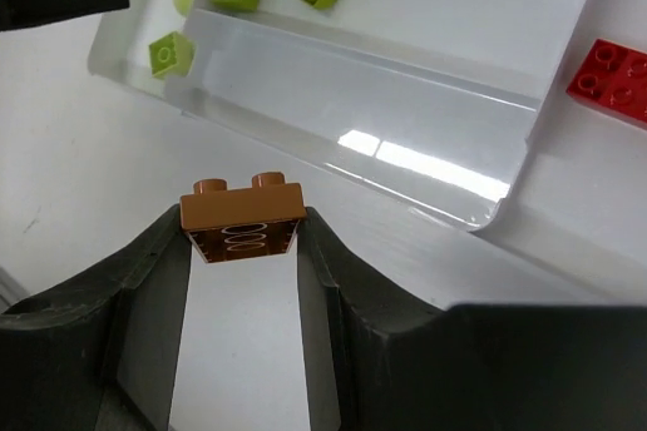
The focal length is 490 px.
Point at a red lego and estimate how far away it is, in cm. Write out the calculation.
Location: (612, 82)
Endpoints: (608, 113), (630, 49)
Size in the image = sqrt((630 - 608)^2 + (113 - 49)^2) = 68 px
True size: about 3.4 cm
Depth = focal length * true size / size in the image = 490 * 3.4 / 68 = 24.5 cm
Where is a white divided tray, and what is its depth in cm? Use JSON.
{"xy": [409, 89], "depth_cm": 32.4}
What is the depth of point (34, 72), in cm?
56.8
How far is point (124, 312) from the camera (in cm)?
7.7
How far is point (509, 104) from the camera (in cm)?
29.0
